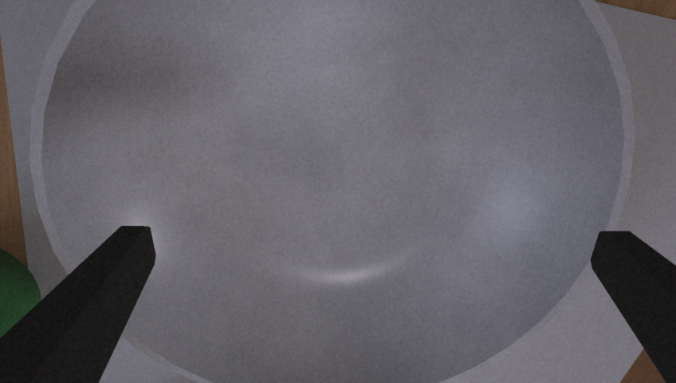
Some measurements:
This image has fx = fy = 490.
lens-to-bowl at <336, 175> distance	6.9 inches
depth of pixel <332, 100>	6.3 inches
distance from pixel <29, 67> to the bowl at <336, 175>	4.1 inches
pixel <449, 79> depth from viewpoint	6.2 inches
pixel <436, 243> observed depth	7.4 inches
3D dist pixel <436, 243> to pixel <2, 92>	6.3 inches
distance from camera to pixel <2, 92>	6.3 inches
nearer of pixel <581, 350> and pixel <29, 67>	pixel <29, 67>
